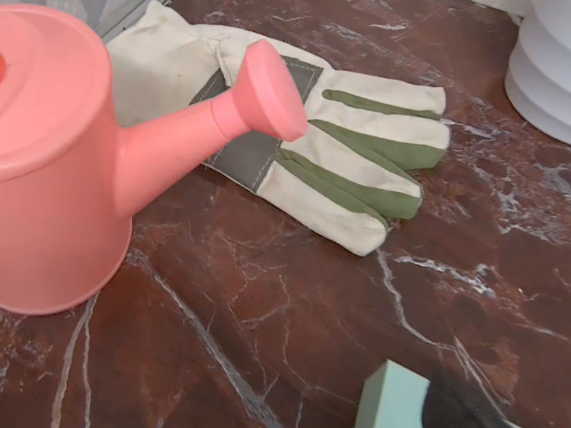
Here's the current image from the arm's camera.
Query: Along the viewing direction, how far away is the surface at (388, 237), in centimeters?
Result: 30.4 centimeters.
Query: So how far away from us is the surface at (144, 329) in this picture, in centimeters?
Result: 24.3 centimeters.
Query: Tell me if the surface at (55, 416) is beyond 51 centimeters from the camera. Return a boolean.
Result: False
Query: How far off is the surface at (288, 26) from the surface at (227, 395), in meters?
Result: 0.291 meters.
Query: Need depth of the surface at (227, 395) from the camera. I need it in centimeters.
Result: 23.7 centimeters.
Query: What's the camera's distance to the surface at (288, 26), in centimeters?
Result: 39.8 centimeters.
